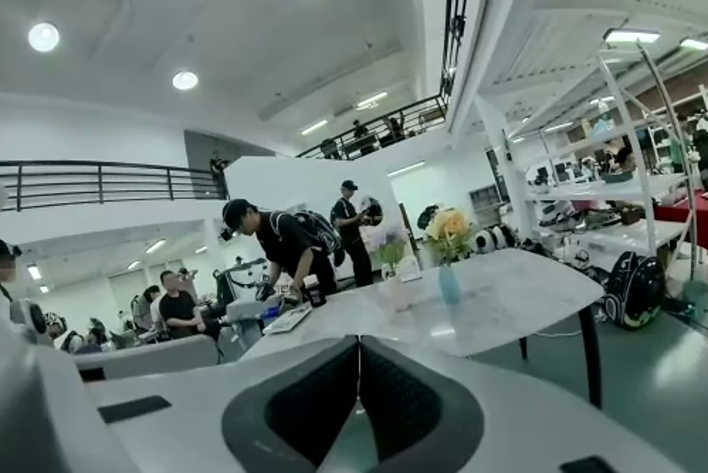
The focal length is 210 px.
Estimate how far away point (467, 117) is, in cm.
356.1
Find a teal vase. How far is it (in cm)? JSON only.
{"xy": [450, 291], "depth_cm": 64.0}
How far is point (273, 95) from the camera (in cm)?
541.1
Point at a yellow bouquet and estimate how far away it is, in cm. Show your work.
Pixel: (447, 230)
Endpoints: (439, 210), (460, 257)
Apparent span = √((460 - 439)² + (257 - 210)²) = 51 px
Real span ≈ 14.9 cm
Distance = focal length × real span / apparent span = 210 × 14.9 / 51 = 61.4 cm
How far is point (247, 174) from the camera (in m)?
4.537
